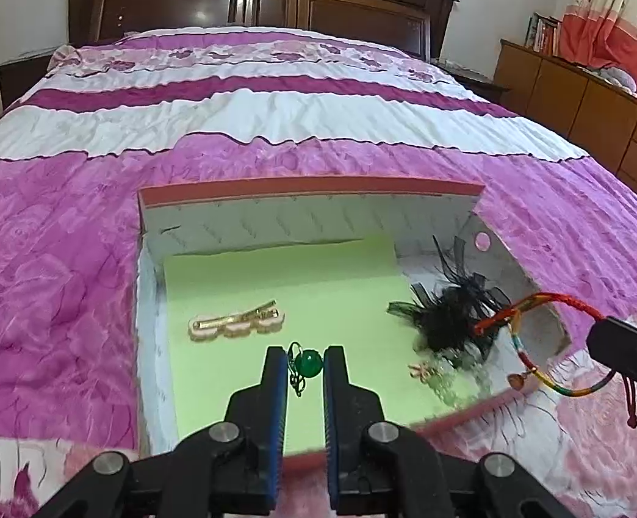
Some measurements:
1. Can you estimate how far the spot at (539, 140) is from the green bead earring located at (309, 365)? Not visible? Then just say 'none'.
Approximately 1.011 m.
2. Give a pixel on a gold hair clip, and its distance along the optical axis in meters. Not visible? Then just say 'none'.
(236, 323), 0.245 m
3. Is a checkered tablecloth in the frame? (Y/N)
N
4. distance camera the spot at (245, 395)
Maybe 0.092 m.
